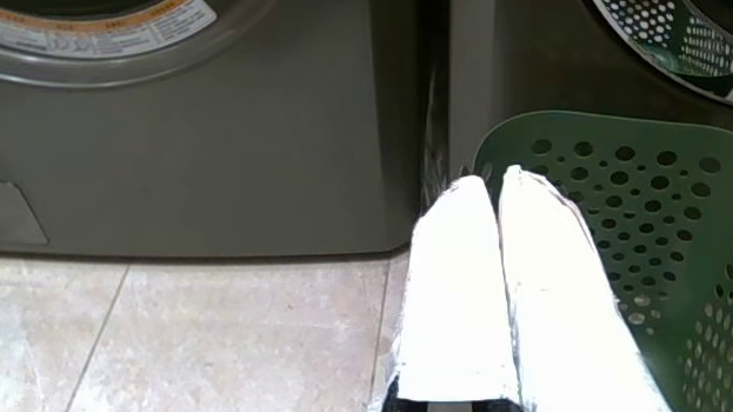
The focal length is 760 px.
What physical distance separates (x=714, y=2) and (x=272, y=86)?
0.428 m

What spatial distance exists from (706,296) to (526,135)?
0.865 ft

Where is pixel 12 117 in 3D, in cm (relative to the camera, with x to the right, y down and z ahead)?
(-37.3, -9.4, 84.8)

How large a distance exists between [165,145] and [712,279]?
0.598m

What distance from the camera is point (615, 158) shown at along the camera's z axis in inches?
28.22

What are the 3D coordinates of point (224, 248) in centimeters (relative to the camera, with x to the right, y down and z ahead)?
(-17.6, 5.4, 98.1)

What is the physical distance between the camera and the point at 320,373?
0.885 meters

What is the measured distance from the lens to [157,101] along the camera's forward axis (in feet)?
2.676

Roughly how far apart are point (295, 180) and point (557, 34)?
346mm

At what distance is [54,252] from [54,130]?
0.703 feet

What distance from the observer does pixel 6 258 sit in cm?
103.9

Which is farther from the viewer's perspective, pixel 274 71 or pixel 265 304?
pixel 265 304

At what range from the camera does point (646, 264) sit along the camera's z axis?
2.612 ft

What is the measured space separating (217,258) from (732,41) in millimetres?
652

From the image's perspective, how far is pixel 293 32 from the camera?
0.747 m

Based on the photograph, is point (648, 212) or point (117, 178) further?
point (117, 178)

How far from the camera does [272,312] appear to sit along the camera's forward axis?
0.951 m

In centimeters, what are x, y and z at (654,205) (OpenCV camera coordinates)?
(29.0, -0.1, 74.3)

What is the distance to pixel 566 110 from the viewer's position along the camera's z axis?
69.1 centimetres

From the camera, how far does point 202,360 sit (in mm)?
908

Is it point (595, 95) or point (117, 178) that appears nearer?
point (595, 95)
